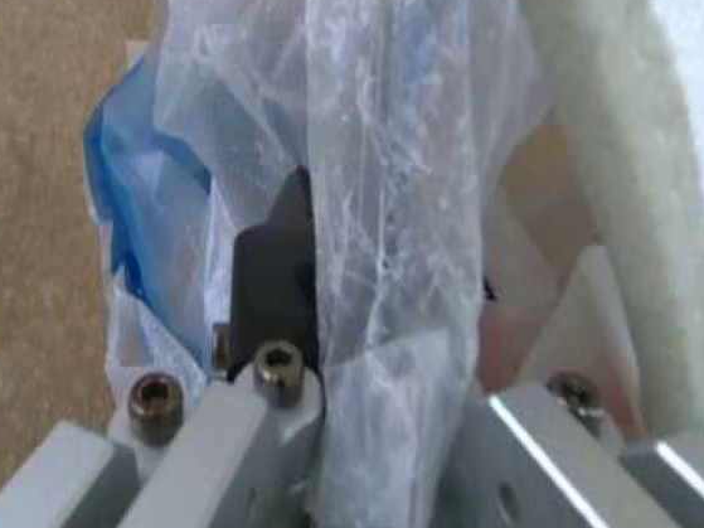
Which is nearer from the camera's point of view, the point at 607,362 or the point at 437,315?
the point at 437,315

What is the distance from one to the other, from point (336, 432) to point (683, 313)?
0.06 metres

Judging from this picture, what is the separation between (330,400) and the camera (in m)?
0.10

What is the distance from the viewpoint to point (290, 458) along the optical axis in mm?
90

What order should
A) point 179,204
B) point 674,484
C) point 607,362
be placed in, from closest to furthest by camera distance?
point 674,484 < point 607,362 < point 179,204

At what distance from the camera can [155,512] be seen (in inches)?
2.69

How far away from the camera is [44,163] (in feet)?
1.44

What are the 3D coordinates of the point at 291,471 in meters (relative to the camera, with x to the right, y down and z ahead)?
(-0.009, 0.023, 0.092)

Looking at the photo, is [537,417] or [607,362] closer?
[537,417]

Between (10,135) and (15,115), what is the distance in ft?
0.05

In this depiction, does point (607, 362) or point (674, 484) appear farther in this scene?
point (607, 362)

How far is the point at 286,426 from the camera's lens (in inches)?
3.58

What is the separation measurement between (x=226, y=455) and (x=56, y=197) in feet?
1.37

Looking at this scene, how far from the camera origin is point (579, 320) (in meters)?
0.13

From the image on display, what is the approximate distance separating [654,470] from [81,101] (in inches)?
18.43

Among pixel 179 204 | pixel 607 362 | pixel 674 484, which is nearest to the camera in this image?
pixel 674 484

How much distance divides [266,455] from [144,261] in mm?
75

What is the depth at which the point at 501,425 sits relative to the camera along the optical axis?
0.09 meters

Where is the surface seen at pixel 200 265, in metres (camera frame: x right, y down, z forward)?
(-0.036, 0.000, 0.142)

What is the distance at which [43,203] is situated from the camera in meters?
0.43

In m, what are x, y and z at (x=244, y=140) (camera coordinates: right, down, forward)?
(-0.024, -0.021, 0.136)

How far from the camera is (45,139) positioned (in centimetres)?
44.4

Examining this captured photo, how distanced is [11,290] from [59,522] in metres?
0.40
